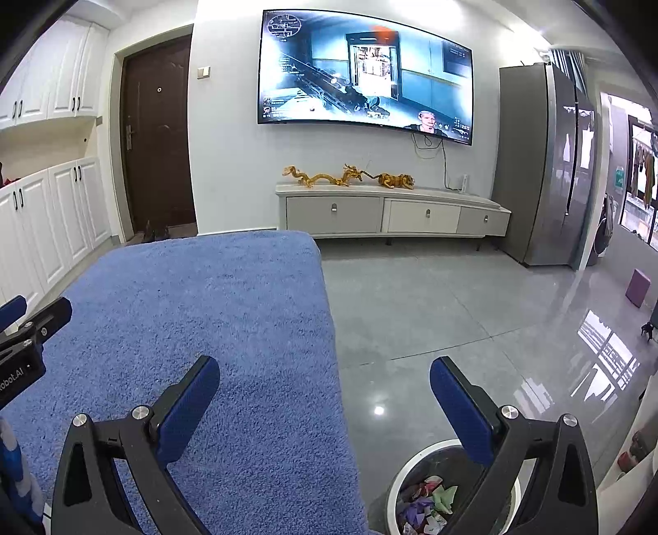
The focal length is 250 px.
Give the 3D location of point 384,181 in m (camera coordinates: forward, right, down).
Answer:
(1.542, 0.394, -0.691)

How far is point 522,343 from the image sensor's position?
0.903 m

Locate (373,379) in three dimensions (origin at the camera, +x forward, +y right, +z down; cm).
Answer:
(79.4, 16.0, 31.1)

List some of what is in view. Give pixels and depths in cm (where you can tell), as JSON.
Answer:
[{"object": "grey fridge", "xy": [543, 164]}, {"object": "glossy grey tile floor", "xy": [452, 312], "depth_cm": 111.5}, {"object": "purple stool", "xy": [637, 288]}, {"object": "white round trash bin", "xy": [404, 473], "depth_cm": 30.6}]

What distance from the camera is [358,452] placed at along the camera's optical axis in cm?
56.9

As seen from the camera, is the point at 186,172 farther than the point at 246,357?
Yes

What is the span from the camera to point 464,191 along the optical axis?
5.769 feet

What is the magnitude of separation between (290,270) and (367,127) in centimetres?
150.0

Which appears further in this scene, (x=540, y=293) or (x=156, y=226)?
(x=156, y=226)

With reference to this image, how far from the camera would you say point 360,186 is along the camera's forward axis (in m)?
1.519

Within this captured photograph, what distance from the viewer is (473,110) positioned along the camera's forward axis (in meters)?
1.354

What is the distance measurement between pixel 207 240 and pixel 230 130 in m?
1.250

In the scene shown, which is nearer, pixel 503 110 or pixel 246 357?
pixel 246 357

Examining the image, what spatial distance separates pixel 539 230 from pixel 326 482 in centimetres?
221.4

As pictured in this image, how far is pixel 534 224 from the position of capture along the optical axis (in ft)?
4.715

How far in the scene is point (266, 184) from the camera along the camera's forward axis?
1.569m

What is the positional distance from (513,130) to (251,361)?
2431mm

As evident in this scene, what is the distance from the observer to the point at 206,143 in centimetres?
134.7
